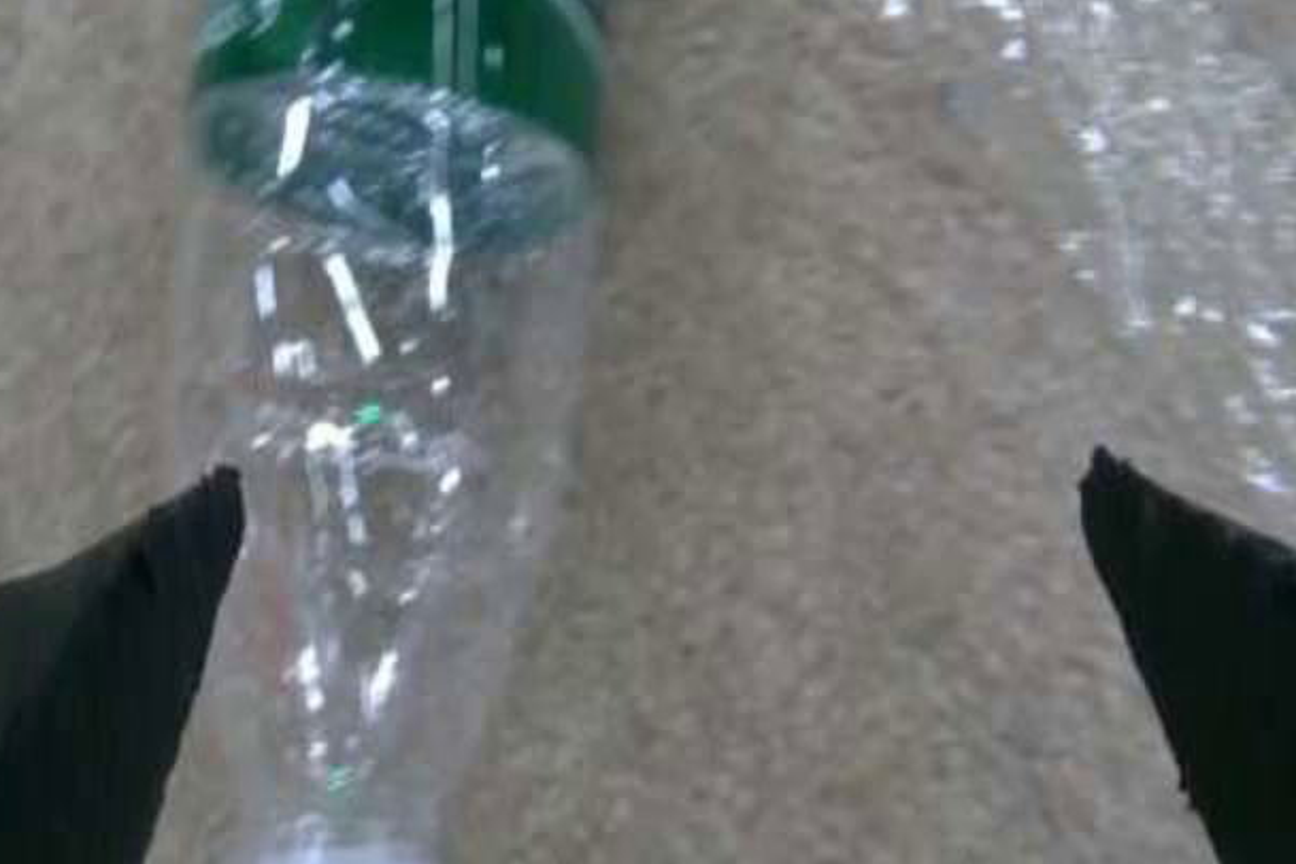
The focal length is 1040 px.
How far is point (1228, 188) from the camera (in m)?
0.176
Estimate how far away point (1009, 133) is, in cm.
18.1
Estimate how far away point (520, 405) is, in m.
0.143
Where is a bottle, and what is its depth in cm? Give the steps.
Location: (394, 384)
Endpoints: (177, 399), (572, 423)
Size in pixels = sqrt((572 - 177)^2 + (423 - 399)^2) = 396 px
Actual size ≈ 5.5 cm
Distance from the camera = focal length * actual size / size in pixels = 1040 * 5.5 / 396 = 14.4 cm
